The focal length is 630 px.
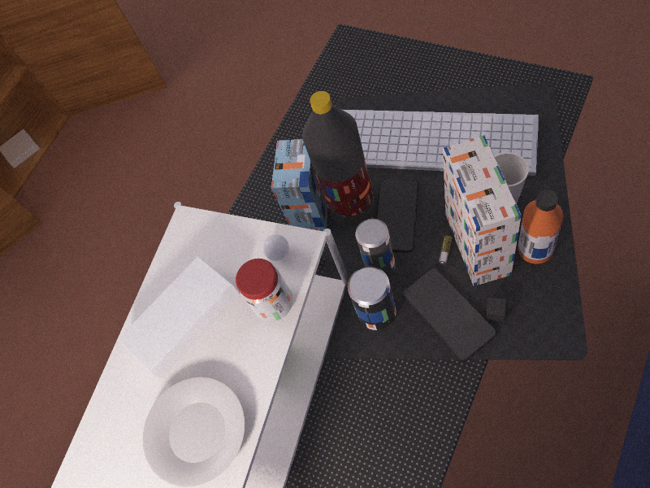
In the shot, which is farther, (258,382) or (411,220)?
(411,220)

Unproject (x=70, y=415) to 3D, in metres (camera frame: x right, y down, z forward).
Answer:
(-0.776, 0.521, 1.923)

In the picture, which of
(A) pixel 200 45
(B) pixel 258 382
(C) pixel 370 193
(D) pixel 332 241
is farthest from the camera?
(A) pixel 200 45

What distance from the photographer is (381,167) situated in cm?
121.4

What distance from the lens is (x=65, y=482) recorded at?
852mm

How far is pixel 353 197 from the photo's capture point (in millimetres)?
1084

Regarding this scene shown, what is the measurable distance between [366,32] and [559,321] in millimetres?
756

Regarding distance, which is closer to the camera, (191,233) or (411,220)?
(191,233)

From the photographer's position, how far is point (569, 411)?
5.443ft

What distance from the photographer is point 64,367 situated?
2002 millimetres

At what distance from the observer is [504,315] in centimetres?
104.1

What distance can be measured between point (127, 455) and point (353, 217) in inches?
21.43

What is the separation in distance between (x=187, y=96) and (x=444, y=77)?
1.402 meters

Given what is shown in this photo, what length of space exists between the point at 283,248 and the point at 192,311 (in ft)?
0.514

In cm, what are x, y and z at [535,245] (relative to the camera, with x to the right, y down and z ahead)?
(33.8, 0.2, 101.5)

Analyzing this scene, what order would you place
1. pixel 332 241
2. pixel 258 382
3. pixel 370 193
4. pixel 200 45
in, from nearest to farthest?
pixel 258 382 → pixel 332 241 → pixel 370 193 → pixel 200 45

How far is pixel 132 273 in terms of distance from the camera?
211.5 centimetres

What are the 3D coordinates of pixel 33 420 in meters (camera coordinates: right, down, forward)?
(-0.894, 0.543, 1.937)

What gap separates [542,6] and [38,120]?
1.985 metres

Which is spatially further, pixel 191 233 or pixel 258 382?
pixel 191 233

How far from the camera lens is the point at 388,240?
101.5 cm

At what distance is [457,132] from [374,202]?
0.688 ft

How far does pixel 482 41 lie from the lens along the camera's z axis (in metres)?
2.284
